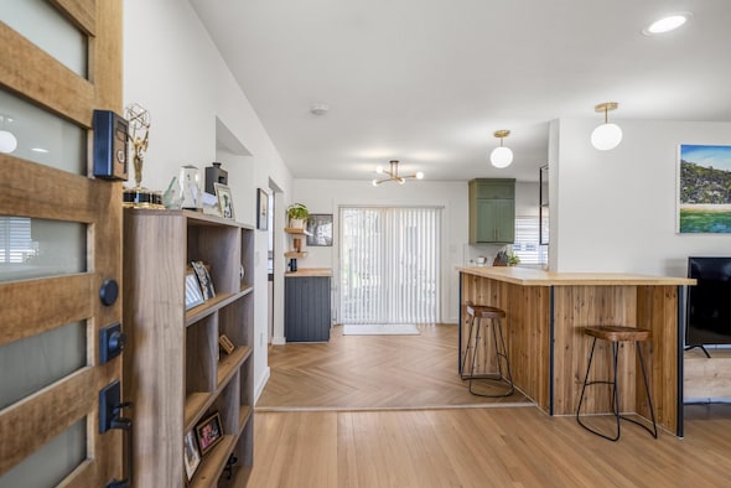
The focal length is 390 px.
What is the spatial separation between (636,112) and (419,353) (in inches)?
126

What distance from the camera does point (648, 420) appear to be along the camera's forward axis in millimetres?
2929

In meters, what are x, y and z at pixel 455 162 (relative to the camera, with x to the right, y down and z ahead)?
(1.19, -1.08, 5.21)

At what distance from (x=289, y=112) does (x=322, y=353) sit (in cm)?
279

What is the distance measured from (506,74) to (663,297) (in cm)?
195

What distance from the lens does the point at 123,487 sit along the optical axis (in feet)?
3.03

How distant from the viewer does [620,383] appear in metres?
3.08

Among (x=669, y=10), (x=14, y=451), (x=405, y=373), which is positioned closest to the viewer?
(x=14, y=451)

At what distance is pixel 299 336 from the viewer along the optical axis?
5178 millimetres

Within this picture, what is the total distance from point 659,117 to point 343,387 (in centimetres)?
361

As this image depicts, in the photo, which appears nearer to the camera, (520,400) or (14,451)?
(14,451)

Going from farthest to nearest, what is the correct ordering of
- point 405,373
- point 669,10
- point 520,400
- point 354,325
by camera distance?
point 354,325 > point 405,373 > point 520,400 > point 669,10

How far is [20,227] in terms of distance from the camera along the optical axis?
27.3 inches

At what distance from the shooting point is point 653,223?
351 centimetres

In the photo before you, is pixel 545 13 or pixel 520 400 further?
pixel 520 400

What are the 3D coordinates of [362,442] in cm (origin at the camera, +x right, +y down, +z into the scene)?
(-2, 130, 254)

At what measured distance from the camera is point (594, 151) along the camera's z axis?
3.45 metres

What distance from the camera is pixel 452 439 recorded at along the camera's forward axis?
2.60 metres

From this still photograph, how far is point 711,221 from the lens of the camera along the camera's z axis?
3550 mm

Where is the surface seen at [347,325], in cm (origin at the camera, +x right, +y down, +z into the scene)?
(-30, 134, 641)

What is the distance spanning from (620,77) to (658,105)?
31.9 inches

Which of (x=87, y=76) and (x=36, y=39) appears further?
(x=87, y=76)

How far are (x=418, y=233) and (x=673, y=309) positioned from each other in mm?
4118
